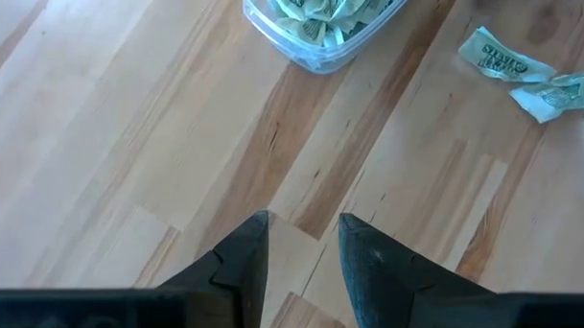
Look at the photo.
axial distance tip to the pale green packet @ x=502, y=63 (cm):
13.6
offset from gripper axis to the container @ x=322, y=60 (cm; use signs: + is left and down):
-1.7, -5.7
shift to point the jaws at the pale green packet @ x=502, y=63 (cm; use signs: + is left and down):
-14.7, -5.6
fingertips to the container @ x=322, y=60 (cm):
12.8
